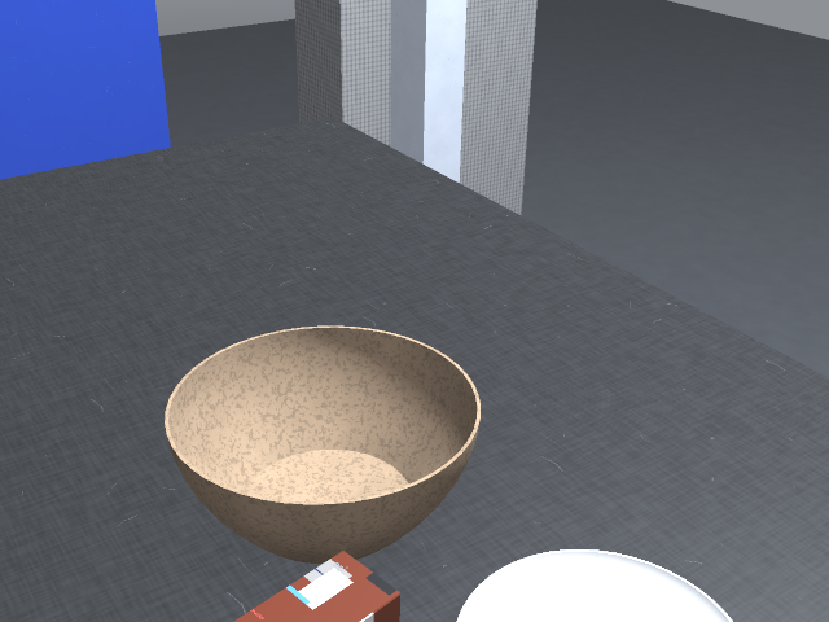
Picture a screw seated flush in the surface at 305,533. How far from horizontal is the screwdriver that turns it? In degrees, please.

19

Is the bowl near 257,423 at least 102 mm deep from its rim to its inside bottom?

no

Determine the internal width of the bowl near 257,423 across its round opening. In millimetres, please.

166

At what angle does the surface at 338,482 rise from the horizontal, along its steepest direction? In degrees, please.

0

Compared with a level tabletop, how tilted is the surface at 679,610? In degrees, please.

25

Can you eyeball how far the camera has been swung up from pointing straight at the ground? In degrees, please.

61

